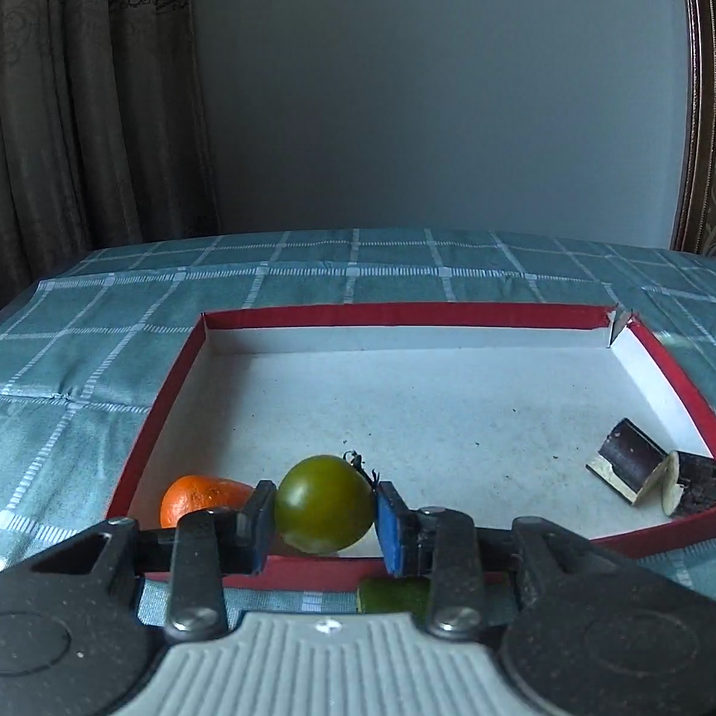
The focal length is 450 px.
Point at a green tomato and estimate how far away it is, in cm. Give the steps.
Location: (324, 500)
Edges: (275, 504), (373, 504)
Apparent size = 373 - 275 = 98 px
Real size: about 2.8 cm
Distance from the camera = focal length * real size / apparent size = 450 * 2.8 / 98 = 12.9 cm
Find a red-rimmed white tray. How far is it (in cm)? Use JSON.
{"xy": [484, 408], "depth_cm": 26.3}
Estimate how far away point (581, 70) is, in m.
0.72
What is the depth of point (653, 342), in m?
0.26
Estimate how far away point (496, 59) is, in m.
0.79
